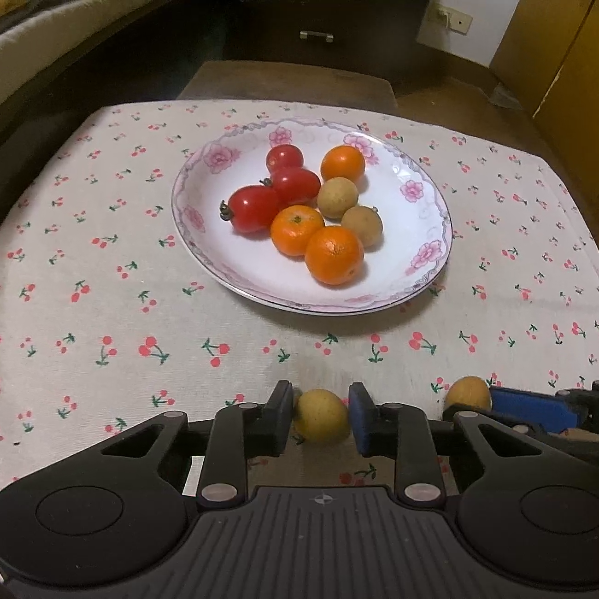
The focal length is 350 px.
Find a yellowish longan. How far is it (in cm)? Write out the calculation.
Location: (322, 415)
Edges: (321, 388), (321, 444)
Size in the image = 444 − 388 = 56 px
Actual size ≈ 2.5 cm
Distance = focal length × actual size ÷ size in the image = 350 × 2.5 ÷ 56 = 15.6 cm
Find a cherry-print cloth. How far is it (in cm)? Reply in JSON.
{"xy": [94, 300], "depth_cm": 18.0}
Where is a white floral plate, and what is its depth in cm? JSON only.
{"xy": [421, 258], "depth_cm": 21.3}
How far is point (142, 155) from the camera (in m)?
0.253
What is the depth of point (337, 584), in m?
0.039
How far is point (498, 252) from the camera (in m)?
0.262
